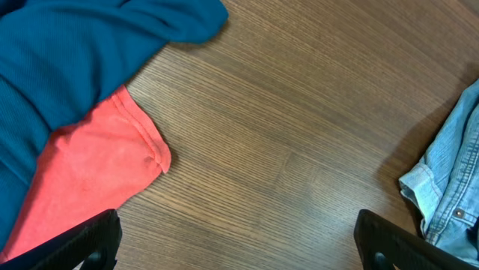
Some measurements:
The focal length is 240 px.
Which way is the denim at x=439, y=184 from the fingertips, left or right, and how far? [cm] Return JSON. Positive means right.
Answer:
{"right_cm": 23.0}
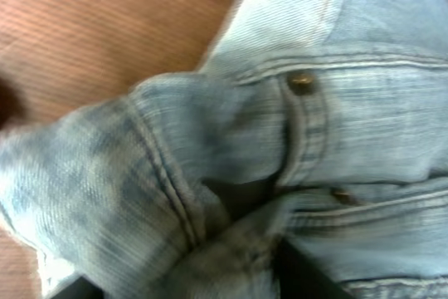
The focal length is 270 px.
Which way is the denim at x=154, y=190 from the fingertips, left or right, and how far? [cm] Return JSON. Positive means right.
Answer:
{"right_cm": -1.3}
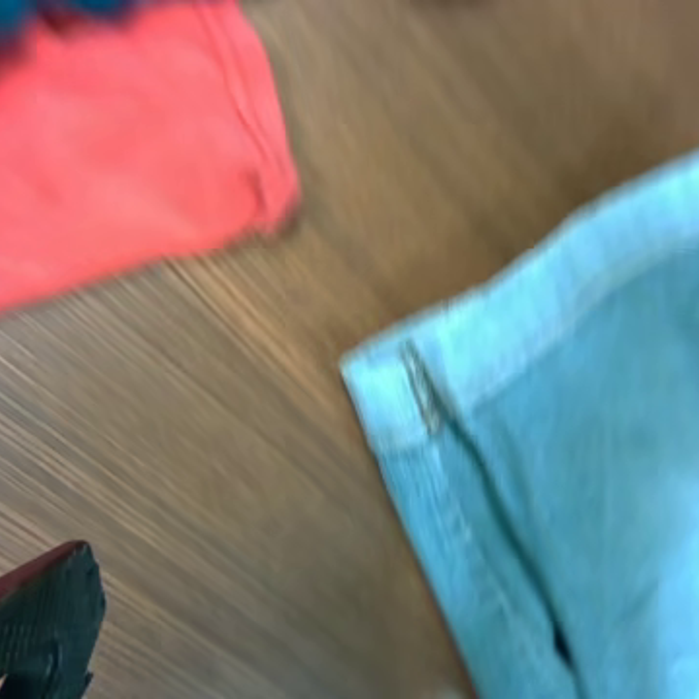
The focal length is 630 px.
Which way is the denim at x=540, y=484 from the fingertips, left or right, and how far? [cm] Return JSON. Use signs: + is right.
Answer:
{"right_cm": 5.1}
